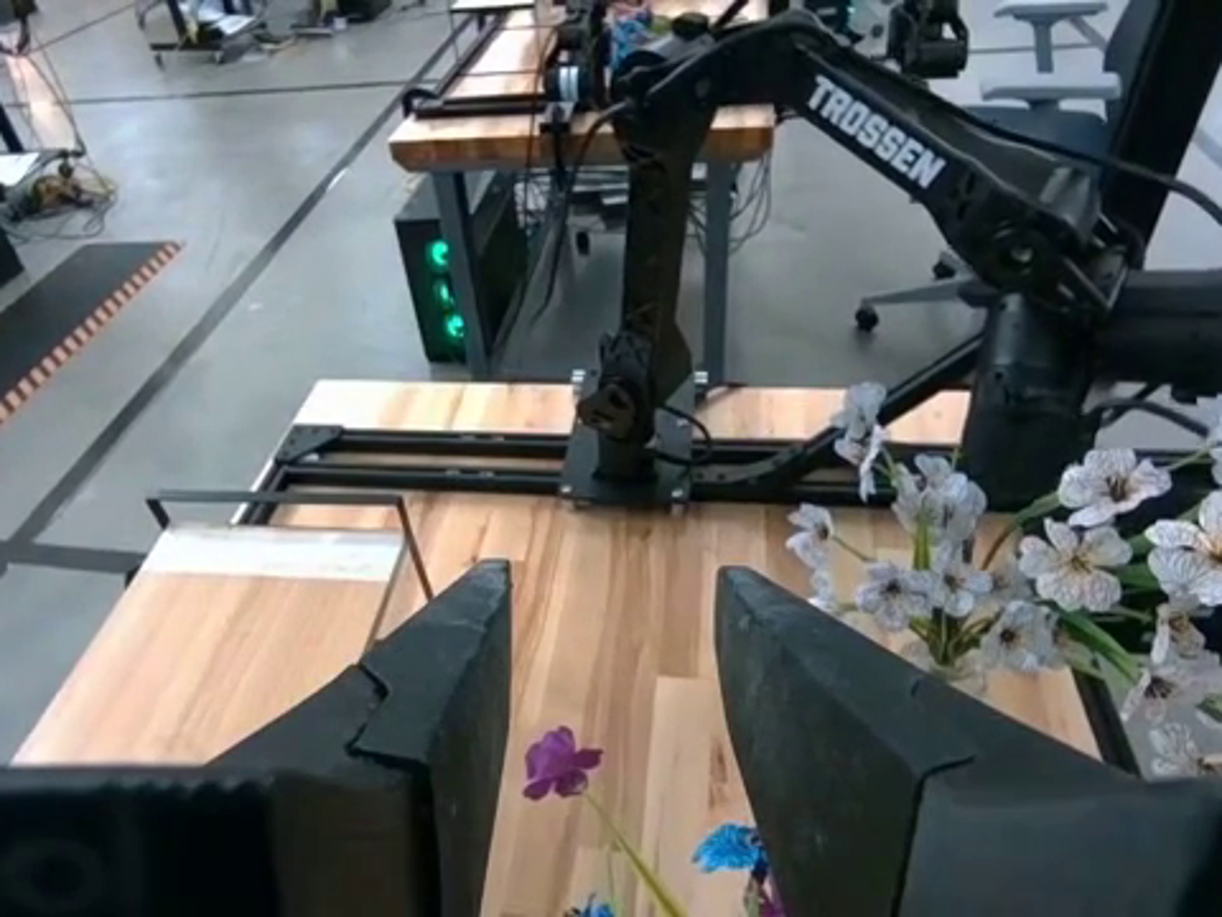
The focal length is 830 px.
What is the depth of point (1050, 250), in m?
0.45
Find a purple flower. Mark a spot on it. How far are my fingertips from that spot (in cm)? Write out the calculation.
Where the fingertips would meet: at (626, 609), depth ≈ 11.0 cm
Purple flower: at (563, 762), depth ≈ 35.5 cm
Forward = object depth - fingertip depth = 35.5 - 11.0 = 24.5 cm
Right of the fingertips ≈ -0.4 cm
Down from the fingertips ≈ 10.9 cm
Distance = sqrt(forward^2 + right^2 + down^2) = sqrt(24.5^2 + (-0.4)^2 + 10.9^2) = 26.8 cm
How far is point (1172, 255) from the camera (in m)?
2.61
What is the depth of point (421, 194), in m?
2.26
